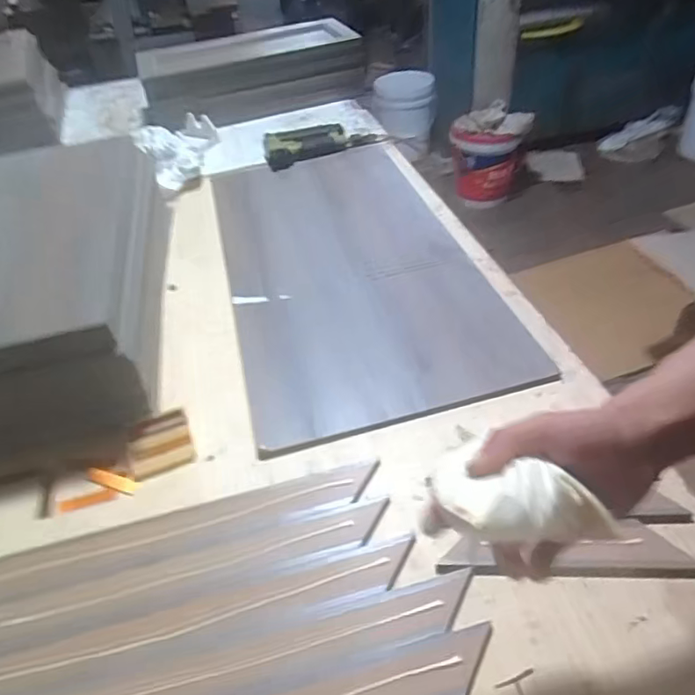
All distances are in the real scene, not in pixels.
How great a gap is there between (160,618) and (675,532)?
0.471m

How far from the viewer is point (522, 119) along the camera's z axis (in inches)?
96.77

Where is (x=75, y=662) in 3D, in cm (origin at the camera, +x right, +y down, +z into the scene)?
(-22.9, 26.2, 47.6)

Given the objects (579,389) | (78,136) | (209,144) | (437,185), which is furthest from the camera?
(437,185)

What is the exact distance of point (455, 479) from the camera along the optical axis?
13.90 inches

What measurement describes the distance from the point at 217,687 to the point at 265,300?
493 mm

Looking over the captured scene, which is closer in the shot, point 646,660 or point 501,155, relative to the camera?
point 646,660

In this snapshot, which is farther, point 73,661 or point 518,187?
point 518,187

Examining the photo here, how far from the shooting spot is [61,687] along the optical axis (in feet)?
1.523

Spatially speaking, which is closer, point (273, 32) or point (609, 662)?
point (609, 662)

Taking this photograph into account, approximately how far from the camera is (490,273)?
2.700ft

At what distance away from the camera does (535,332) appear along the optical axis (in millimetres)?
725

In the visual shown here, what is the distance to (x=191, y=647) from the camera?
47.6 centimetres

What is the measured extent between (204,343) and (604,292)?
176.6 cm

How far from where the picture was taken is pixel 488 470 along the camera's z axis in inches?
13.72

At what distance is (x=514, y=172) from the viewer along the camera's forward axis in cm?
253.2

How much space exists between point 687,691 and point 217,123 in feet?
4.418

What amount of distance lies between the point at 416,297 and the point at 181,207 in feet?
1.739

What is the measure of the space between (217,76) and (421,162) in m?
1.722

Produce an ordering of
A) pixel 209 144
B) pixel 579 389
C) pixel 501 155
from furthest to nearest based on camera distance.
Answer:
pixel 501 155 > pixel 209 144 > pixel 579 389

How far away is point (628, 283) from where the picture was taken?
2061 mm

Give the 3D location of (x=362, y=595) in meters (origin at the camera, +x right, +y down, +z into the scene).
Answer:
(0.013, 0.215, 0.496)

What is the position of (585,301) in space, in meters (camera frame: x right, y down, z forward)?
(0.891, -0.177, 2.059)
